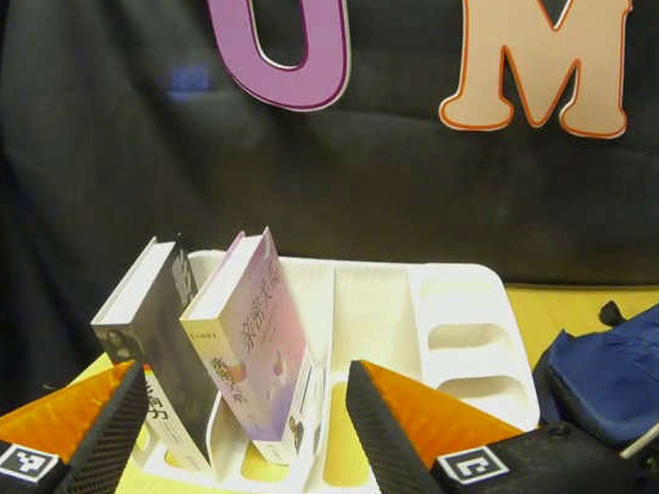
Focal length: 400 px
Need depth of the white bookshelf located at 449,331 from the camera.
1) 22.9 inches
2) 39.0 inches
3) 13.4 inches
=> 3
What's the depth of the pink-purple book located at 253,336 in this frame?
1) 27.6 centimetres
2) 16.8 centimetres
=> 1
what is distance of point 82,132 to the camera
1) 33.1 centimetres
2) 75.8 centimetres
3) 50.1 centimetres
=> 3
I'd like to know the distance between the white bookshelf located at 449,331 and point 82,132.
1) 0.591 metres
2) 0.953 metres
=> 1
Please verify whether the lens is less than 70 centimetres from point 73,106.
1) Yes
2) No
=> 1
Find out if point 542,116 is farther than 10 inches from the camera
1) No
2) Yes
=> 2
